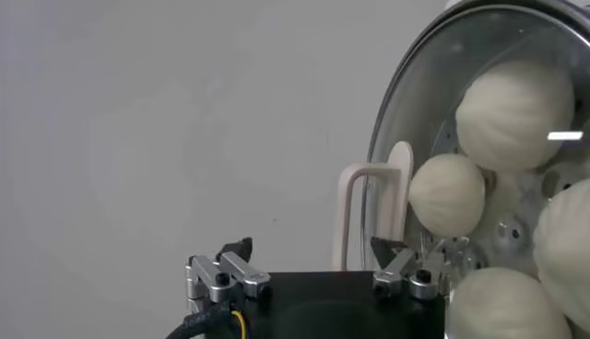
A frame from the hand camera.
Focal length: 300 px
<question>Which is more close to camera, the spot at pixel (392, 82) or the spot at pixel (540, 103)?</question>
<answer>The spot at pixel (540, 103).</answer>
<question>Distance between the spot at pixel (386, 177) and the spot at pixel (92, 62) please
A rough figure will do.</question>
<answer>Approx. 52 cm.</answer>
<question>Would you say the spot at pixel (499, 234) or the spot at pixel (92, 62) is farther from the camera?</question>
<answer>The spot at pixel (92, 62).</answer>
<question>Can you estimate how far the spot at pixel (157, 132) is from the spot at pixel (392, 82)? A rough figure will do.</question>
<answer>Approx. 39 cm.</answer>
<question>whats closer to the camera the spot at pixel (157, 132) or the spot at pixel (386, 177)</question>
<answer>The spot at pixel (386, 177).</answer>
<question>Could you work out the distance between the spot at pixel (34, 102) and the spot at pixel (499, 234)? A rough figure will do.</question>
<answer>Approx. 67 cm.</answer>
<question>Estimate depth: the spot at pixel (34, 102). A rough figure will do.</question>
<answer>Approx. 49 cm.</answer>
